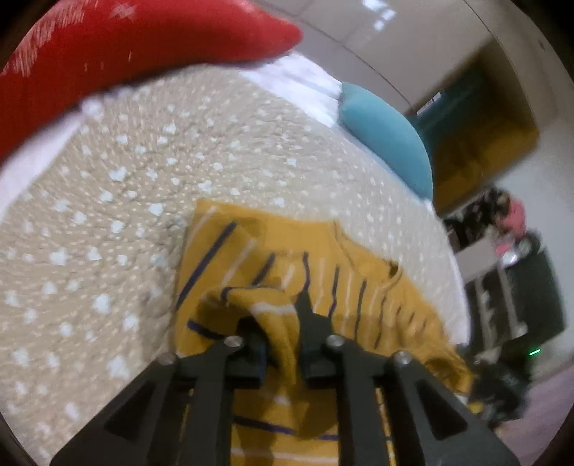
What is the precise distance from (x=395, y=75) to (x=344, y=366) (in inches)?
85.01

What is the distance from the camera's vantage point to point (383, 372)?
6.5cm

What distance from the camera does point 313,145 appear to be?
362mm

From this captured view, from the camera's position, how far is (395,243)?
374 millimetres

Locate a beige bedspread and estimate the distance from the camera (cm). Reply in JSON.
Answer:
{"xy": [126, 201], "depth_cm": 15.7}

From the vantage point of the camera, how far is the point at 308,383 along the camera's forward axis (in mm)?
67

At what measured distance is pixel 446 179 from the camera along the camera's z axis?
221.0cm

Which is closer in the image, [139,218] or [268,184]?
[139,218]

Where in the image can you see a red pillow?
(126, 47)

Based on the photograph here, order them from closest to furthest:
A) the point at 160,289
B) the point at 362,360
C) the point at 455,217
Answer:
the point at 362,360
the point at 160,289
the point at 455,217

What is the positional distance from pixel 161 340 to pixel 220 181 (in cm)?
17.0

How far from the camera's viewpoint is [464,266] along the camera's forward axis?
1.379 metres

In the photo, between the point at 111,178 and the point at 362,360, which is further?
the point at 111,178

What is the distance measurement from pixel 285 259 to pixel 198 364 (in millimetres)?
142

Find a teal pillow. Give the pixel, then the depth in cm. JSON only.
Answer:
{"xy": [387, 140], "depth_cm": 54.1}

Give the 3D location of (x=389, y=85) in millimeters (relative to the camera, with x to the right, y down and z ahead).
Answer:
(929, -1370, 1432)

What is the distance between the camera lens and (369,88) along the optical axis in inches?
59.26

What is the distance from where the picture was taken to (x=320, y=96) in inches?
24.27

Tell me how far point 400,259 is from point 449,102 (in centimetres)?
315.9

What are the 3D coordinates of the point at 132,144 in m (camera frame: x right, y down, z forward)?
(-0.159, -0.100, 0.176)

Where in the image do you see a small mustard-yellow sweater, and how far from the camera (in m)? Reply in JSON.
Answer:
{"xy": [323, 283], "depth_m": 0.218}
